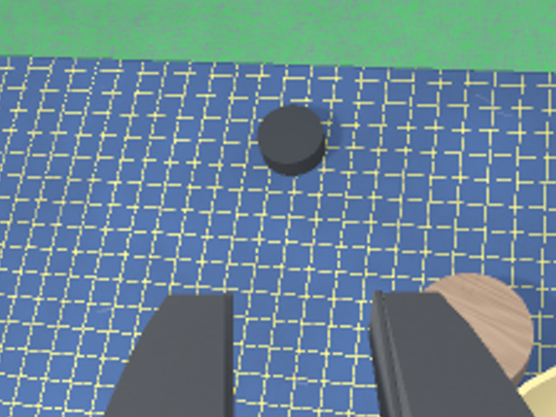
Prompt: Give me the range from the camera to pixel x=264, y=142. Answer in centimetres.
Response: roughly 48.9 cm

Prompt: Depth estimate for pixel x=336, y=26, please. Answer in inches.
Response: roughly 54.6 in

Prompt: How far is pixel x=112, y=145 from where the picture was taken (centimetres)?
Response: roughly 51.7 cm

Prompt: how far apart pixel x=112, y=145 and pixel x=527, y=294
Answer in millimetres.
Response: roughly 215 mm

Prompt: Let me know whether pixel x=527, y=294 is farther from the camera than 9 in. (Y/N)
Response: Y

